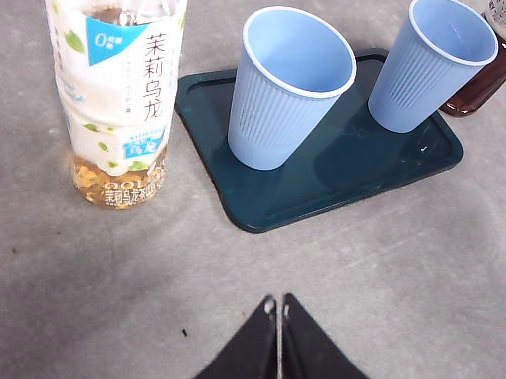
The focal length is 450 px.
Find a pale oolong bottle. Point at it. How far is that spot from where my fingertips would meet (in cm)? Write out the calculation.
Where the fingertips would meet: pixel (283, 308), depth ≈ 12.3 cm
Pale oolong bottle: pixel (117, 80), depth ≈ 21.7 cm
Ahead = object depth - fingertip depth = 21.7 - 12.3 = 9.4 cm
Right of the fingertips ≈ -7.9 cm
Down from the fingertips ≈ -8.7 cm
Straight-line distance = √(ahead² + right² + down²) = √(9.4² + (-7.9)² + (-8.7)²) = 15.0 cm
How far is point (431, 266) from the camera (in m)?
0.391
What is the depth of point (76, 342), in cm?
27.9
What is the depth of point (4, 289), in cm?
28.1
